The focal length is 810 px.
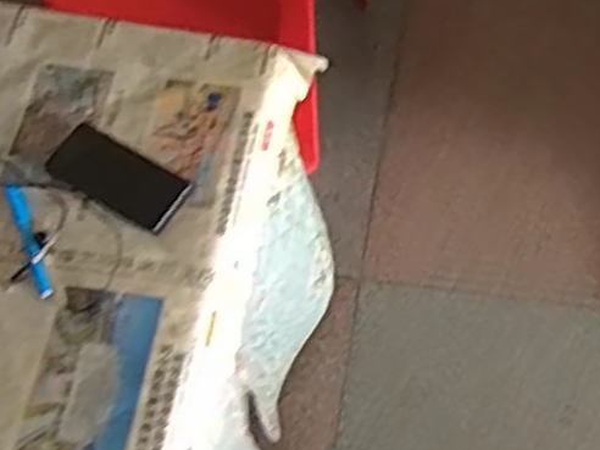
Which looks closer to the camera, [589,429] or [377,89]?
[589,429]

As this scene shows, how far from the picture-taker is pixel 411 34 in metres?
1.822

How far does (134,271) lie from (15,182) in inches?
7.11

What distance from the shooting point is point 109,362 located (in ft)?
2.735

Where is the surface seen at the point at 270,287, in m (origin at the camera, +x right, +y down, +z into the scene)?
(-0.041, 0.090, 1.169)

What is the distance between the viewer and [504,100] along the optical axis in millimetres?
1776

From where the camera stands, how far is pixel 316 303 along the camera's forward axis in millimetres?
1380

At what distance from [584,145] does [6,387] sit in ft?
4.250

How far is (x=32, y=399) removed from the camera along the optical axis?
82.8cm

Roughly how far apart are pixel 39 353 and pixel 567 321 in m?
0.999

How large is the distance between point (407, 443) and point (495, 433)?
0.526ft

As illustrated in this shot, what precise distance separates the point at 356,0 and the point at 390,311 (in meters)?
0.702

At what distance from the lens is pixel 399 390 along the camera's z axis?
147.0 centimetres

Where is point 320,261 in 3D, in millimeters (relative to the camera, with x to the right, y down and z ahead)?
(34, 59, 1308)

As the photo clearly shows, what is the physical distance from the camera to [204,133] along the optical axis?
93.8 cm

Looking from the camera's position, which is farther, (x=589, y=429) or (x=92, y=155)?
(x=589, y=429)

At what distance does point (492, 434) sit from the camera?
1421mm

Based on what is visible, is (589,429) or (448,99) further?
(448,99)

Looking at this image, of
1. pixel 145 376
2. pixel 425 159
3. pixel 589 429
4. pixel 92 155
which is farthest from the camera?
pixel 425 159

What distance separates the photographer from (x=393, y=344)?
59.48 inches

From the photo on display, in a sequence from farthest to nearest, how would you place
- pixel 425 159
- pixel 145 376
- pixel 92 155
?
pixel 425 159, pixel 92 155, pixel 145 376

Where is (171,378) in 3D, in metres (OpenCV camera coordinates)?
(-0.127, 0.154, 0.819)

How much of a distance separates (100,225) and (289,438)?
70.7 cm
